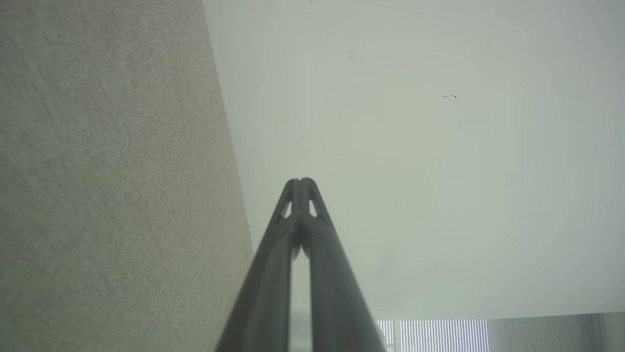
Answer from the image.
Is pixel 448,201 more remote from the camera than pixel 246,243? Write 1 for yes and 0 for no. 1
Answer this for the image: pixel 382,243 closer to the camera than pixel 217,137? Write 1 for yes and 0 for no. 0
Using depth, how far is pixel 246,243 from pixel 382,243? 588 millimeters.
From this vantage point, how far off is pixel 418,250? 910 millimeters.
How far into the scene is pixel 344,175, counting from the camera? 725 millimeters.
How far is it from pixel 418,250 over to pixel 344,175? 464 millimeters.
